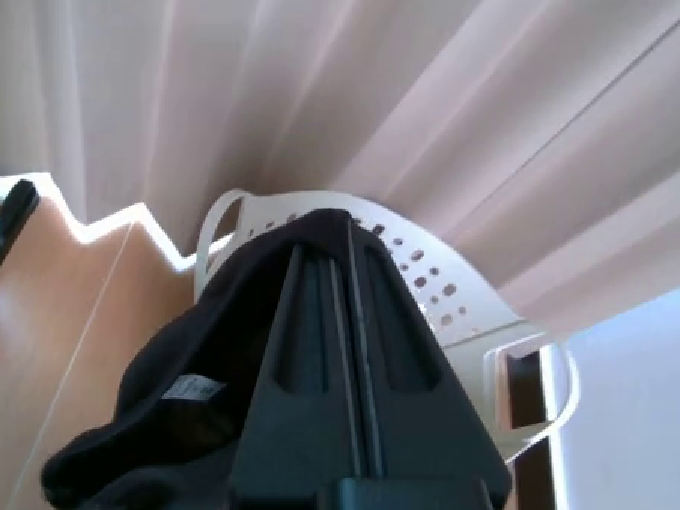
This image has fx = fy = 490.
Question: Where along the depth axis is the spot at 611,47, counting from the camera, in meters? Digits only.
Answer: 0.474

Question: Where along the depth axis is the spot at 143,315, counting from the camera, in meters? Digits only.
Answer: 0.798

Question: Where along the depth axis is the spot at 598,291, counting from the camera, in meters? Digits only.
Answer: 0.847

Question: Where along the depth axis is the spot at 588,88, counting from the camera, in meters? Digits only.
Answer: 0.503

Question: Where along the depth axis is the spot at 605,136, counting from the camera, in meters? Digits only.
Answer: 0.591

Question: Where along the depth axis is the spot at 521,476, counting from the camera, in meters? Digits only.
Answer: 0.945

